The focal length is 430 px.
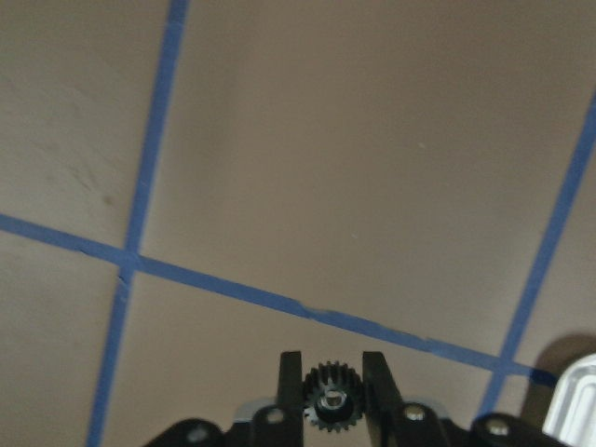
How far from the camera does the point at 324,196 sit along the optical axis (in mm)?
255

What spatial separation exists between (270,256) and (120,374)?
12.7 cm

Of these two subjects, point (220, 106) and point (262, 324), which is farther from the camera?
point (262, 324)

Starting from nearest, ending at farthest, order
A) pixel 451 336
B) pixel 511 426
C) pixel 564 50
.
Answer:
1. pixel 511 426
2. pixel 564 50
3. pixel 451 336

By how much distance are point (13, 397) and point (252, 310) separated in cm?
17.3

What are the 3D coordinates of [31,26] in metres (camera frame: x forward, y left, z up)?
(0.239, 0.149, 0.109)

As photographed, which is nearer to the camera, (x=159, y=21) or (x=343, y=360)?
(x=159, y=21)

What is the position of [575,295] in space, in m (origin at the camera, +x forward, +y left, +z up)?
(0.264, -0.169, -0.044)

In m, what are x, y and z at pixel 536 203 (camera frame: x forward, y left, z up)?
(0.253, -0.139, 0.012)

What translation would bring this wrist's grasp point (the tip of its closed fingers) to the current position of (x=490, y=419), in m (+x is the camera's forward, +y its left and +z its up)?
(-0.051, -0.036, 0.008)

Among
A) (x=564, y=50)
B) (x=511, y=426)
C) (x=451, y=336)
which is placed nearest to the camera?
(x=511, y=426)

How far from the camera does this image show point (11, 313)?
0.273m

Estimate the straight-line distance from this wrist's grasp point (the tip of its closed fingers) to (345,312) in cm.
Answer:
11.0

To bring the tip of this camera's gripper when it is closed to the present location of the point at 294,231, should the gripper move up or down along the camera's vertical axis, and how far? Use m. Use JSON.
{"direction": "up", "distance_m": 0.053}

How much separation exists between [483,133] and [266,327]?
0.566 ft

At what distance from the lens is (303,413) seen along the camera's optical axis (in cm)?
11.2

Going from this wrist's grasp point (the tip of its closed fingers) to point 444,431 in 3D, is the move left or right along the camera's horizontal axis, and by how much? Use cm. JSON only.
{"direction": "right", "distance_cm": 2.2}

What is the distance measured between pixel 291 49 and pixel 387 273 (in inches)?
5.54

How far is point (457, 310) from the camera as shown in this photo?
267 millimetres

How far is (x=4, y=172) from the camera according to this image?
0.838 ft

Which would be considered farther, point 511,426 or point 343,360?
point 343,360

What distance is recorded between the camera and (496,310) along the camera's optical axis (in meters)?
0.267

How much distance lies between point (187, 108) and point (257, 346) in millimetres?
151

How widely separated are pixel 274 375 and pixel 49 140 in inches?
7.74

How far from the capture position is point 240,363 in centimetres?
27.7

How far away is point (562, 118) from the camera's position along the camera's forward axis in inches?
9.59

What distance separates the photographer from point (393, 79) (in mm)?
241
